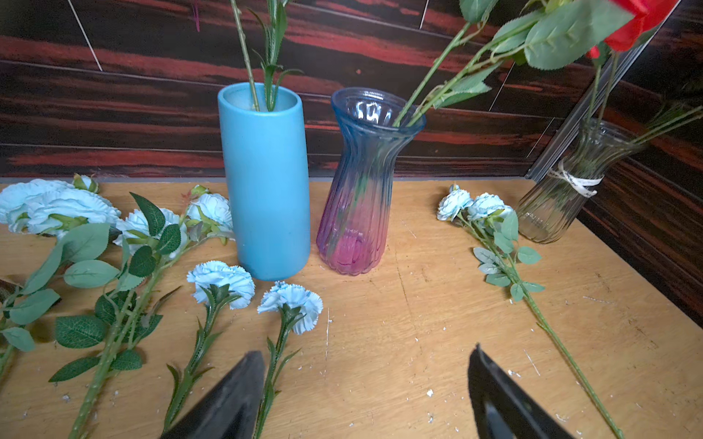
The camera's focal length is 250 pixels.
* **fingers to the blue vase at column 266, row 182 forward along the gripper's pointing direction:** 16.7 centimetres
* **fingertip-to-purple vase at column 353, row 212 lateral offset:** Left: 0.7 centimetres
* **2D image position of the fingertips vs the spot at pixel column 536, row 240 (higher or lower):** Lower
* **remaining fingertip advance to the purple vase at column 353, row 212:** 20.9 centimetres
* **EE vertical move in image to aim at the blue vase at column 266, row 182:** Up
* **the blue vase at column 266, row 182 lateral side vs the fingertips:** Left
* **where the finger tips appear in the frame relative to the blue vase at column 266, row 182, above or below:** Below
